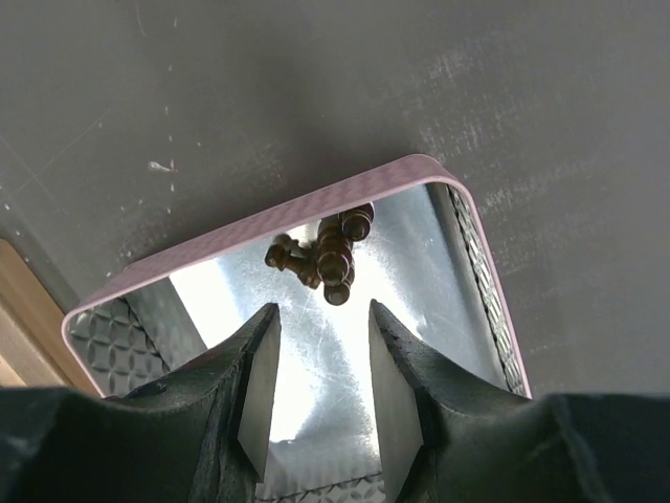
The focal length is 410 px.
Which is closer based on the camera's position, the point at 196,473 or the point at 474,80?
the point at 196,473

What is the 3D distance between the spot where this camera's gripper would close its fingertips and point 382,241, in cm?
5.9

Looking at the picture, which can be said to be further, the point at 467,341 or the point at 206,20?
the point at 467,341

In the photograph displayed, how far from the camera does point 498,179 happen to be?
184 mm

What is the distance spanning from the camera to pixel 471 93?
0.565ft

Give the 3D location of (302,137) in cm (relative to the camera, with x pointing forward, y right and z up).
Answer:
(18.2, -1.5, 5.2)

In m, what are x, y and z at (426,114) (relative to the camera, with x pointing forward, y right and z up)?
(0.176, 0.039, 0.060)

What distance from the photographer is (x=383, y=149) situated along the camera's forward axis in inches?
7.17

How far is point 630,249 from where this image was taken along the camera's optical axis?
0.631 feet

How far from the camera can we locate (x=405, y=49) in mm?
168

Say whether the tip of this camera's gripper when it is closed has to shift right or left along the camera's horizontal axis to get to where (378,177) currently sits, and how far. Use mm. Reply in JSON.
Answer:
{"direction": "right", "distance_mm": 21}

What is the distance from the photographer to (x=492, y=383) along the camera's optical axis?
220 mm

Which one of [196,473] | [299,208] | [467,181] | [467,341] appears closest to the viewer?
[196,473]

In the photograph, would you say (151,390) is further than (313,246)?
No

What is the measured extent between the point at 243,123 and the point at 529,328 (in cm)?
17.3

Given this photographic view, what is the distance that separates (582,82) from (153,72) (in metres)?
0.182

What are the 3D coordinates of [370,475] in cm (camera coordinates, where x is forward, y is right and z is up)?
(24.8, 2.1, -13.4)

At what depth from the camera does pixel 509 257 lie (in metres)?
0.197

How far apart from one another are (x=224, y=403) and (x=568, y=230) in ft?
0.592

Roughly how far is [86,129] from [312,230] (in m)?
0.113

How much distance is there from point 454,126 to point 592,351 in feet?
0.457

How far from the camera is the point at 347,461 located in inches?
9.68

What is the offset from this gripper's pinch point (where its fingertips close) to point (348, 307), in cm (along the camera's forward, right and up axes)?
(6.0, 1.0, -0.7)

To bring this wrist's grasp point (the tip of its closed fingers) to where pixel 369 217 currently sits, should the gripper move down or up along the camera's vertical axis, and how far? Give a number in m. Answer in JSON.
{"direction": "up", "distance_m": 0.036}

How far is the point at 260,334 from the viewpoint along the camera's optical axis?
0.109 meters

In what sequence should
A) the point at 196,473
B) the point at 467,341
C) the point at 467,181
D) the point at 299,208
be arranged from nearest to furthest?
the point at 196,473, the point at 299,208, the point at 467,181, the point at 467,341

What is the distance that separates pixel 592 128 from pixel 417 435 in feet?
0.548
